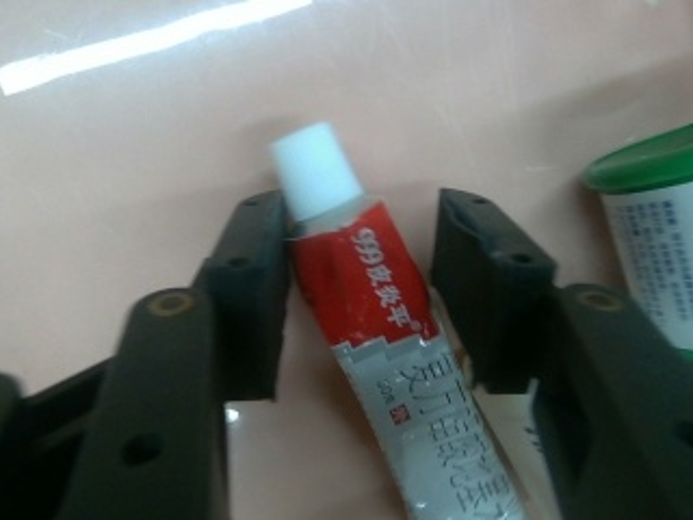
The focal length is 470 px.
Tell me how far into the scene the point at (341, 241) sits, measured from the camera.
Roughly 8.7 cm

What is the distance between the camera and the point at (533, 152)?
Roughly 10.6 cm

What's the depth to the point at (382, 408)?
Roughly 9.7 cm

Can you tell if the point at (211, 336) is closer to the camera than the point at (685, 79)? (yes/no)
Yes

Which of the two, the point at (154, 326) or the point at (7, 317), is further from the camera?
The point at (7, 317)

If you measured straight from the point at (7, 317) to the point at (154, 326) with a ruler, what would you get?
Roughly 6.8 cm

